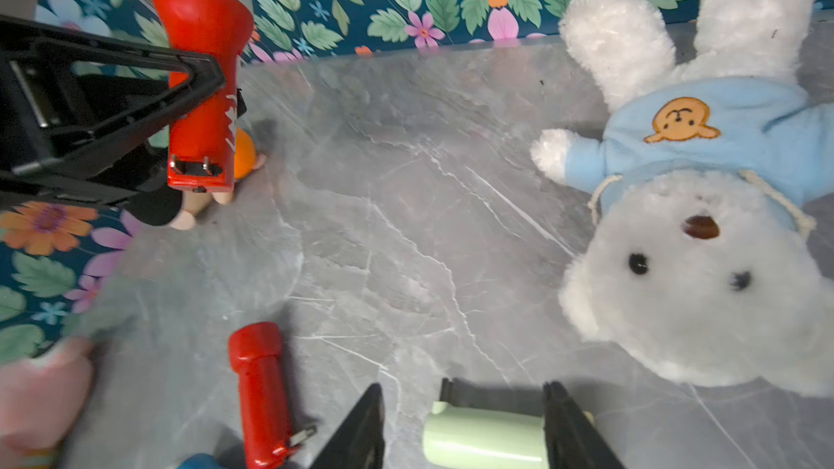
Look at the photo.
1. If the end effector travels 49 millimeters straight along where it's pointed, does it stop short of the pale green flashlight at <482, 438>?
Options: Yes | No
Yes
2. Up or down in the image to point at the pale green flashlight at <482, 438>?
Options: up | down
down
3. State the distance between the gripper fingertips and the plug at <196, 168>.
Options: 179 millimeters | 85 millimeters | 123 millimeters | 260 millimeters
179 millimeters
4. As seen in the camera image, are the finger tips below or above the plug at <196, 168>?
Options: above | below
below
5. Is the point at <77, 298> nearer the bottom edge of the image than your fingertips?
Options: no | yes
no
